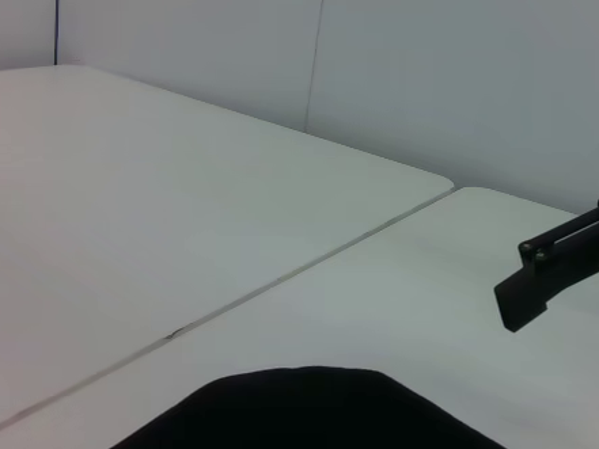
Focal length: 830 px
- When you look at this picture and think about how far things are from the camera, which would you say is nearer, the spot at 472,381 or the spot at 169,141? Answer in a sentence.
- The spot at 472,381 is closer to the camera.
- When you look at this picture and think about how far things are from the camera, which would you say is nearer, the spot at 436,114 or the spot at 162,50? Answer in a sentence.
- The spot at 436,114 is closer to the camera.
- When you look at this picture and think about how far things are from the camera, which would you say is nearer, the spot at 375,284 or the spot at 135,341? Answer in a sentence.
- The spot at 135,341 is closer to the camera.
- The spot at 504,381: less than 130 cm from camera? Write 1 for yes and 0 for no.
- 1
